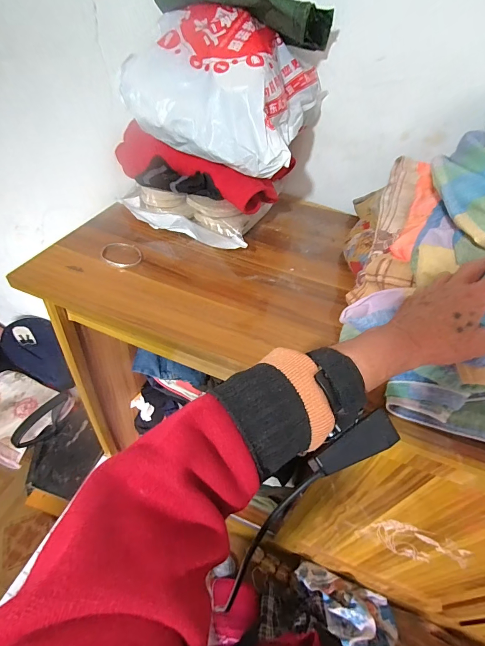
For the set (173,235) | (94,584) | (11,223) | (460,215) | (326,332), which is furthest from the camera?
(11,223)

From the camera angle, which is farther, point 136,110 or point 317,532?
point 317,532

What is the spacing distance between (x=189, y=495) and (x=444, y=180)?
506mm

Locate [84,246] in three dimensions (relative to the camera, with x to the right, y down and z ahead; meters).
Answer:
(-0.282, -0.136, 0.593)

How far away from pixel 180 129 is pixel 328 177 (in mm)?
389

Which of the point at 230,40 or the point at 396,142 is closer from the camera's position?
the point at 230,40

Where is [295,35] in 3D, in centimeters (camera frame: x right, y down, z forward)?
(8.7, -47.0, 54.4)

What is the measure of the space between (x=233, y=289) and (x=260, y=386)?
1.144 ft

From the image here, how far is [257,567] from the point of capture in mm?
1050

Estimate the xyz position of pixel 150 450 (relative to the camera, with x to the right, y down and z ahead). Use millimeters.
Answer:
(-54, 75, 194)

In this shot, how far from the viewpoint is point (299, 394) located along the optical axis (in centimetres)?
23.4

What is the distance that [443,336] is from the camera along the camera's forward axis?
26.8 centimetres

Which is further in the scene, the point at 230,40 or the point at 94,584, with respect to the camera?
the point at 230,40

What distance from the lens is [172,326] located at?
0.484m

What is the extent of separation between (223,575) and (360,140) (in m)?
1.266

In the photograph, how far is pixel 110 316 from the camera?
50.3cm

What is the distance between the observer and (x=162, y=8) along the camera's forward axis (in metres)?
0.586

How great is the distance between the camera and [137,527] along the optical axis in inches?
6.63

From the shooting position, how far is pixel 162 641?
0.467 ft

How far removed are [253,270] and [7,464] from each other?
1643 mm

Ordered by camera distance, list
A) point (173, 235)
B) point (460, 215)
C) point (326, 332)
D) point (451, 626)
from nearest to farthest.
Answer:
point (460, 215) < point (326, 332) < point (173, 235) < point (451, 626)

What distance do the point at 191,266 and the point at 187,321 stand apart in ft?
0.479

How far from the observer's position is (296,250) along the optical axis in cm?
67.0
